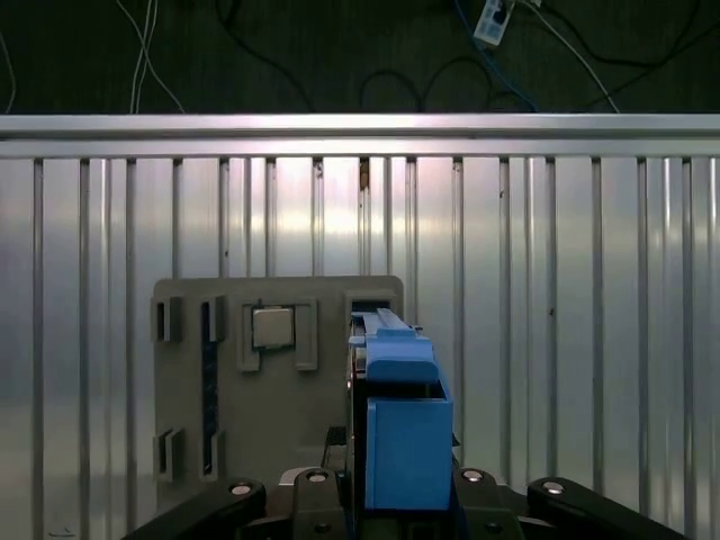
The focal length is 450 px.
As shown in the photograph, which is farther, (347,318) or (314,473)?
(347,318)

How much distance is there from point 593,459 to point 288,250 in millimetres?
317

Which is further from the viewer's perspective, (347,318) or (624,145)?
(624,145)

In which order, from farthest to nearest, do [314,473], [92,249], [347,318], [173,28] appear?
[173,28], [92,249], [347,318], [314,473]

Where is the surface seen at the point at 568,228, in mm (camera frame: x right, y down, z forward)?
(182, -40, 382)

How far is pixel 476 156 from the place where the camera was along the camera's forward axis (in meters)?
0.384

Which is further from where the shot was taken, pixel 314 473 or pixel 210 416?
pixel 210 416

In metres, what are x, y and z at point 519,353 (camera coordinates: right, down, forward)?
(0.138, 0.067, 0.381)

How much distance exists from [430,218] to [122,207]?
10.42 inches

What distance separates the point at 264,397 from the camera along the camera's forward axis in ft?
1.213

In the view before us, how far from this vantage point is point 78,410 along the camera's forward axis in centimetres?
37.7

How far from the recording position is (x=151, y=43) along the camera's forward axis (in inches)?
48.34

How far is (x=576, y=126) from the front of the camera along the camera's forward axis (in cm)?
38.0

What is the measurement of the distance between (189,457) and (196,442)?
0.013 meters

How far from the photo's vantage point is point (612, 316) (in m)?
0.381

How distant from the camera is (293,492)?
0.110 m

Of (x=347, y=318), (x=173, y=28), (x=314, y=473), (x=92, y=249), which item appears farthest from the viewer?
(x=173, y=28)

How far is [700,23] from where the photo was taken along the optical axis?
1230mm

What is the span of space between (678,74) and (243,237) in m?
1.407

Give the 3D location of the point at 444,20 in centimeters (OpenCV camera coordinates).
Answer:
(24.1, -70.1, 121.9)

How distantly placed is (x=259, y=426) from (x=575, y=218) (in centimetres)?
32.1

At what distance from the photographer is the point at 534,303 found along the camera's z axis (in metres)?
0.382

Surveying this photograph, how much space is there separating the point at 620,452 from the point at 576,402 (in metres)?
0.058
